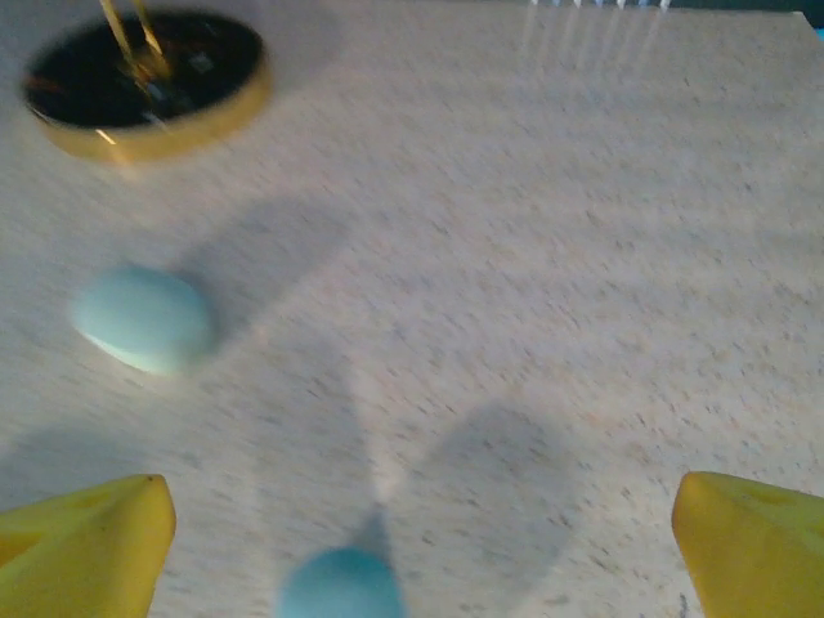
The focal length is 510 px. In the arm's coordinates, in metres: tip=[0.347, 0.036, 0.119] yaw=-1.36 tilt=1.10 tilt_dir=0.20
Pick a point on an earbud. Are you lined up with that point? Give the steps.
Earbud: at (341, 587)
Going straight down, the gripper lands at: (414, 589)
Error right in the image: about -0.022 m
Error up in the image: about -0.003 m
Image right, in the arm's axes = (cos(yaw), sin(yaw)) = (cos(-1.36), sin(-1.36)) = (0.209, -0.978)
Image up, in the arm's axes = (-sin(yaw), cos(yaw)) = (0.978, 0.209)
Move = error right * image right + error up * image up = -0.022 * (0.209, -0.978) + (-0.003) * (0.978, 0.209) = (-0.008, 0.021) m
Goal = tip + move = (0.347, 0.036) + (-0.008, 0.021) = (0.339, 0.057) m
Distance to move = sqrt((-0.008)^2 + 0.021^2) = 0.022 m
Lined up (within 0.02 m)? 0.022 >= 0.02, so no
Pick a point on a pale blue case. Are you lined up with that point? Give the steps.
Pale blue case: at (142, 318)
Going straight down, the gripper lands at: (414, 589)
Error right in the image: about -0.114 m
Error up in the image: about 0.096 m
Image right, in the arm's axes = (cos(yaw), sin(yaw)) = (cos(-1.36), sin(-1.36)) = (0.209, -0.978)
Image up, in the arm's axes = (-sin(yaw), cos(yaw)) = (0.978, 0.209)
Move = error right * image right + error up * image up = -0.114 * (0.209, -0.978) + 0.096 * (0.978, 0.209) = (0.070, 0.132) m
Goal = tip + move = (0.347, 0.036) + (0.070, 0.132) = (0.417, 0.168) m
Distance to move = sqrt(0.070^2 + 0.132^2) = 0.149 m
Lined up (within 0.02 m)? 0.149 >= 0.02, so no
